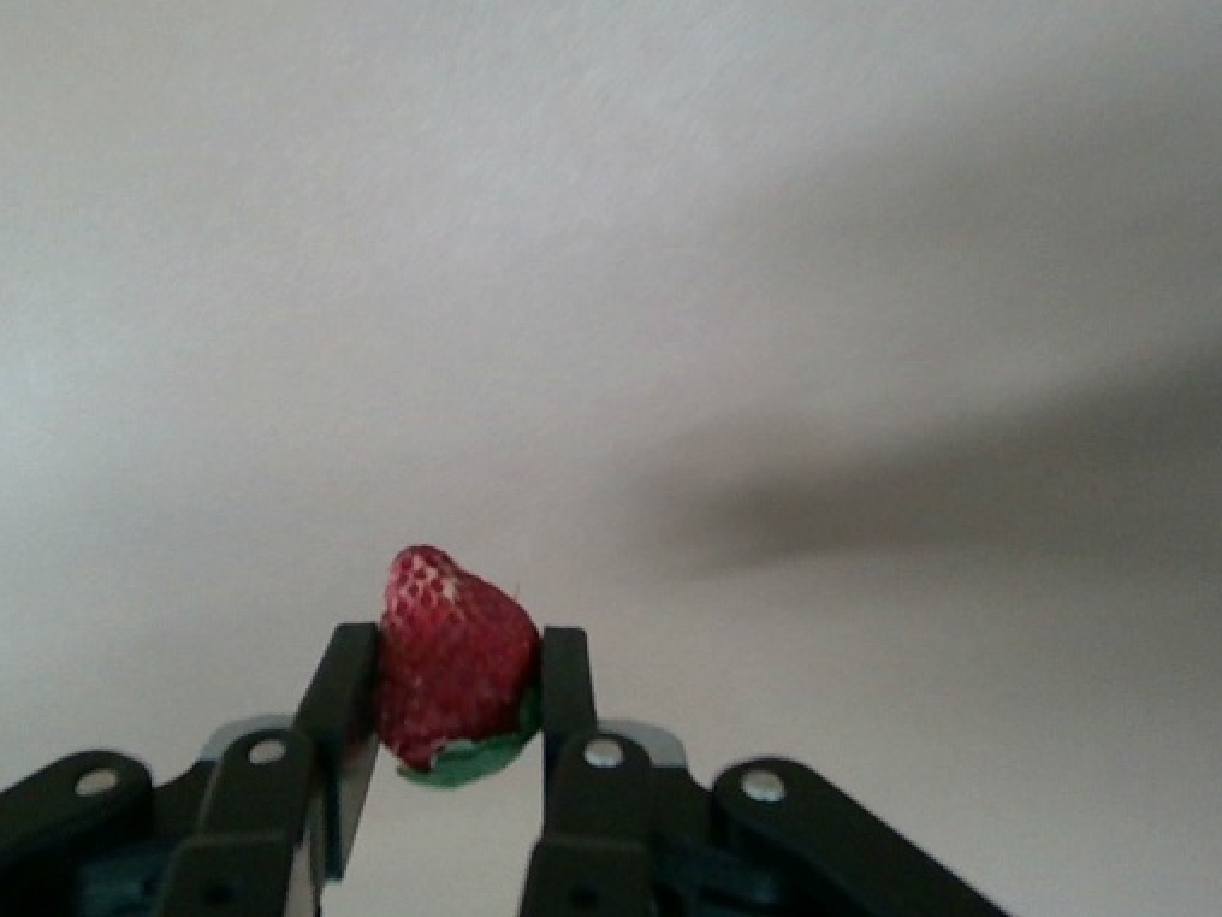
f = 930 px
> Edge to edge, how wide is the small red strawberry, in meters?
0.025
> Where along the depth axis is the small red strawberry, counting from the camera, in meters?
0.142
